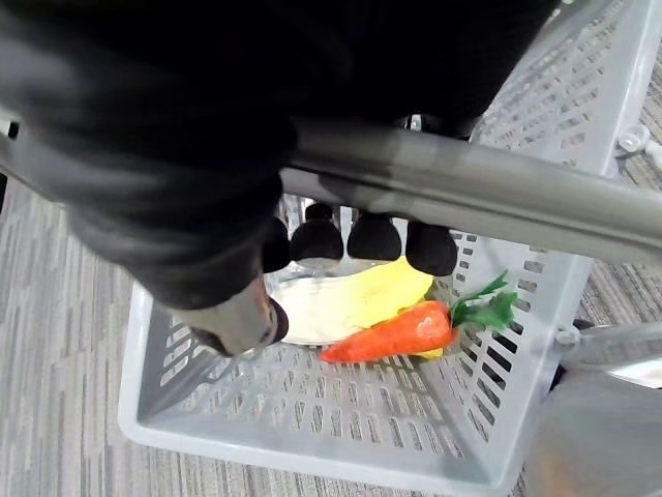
Along the viewing direction, how far away is the orange carrot at column 398, row 332 (centimeters)? Leave out the unit. Answer: 31.0
How far does the camera sit from the point at column 138, row 329 (centimeters)? Leave out the unit. Answer: 22.9
What's the z-distance of the point at column 622, row 350 from the camera (centimeters)? Leave out the unit. Answer: 20.1
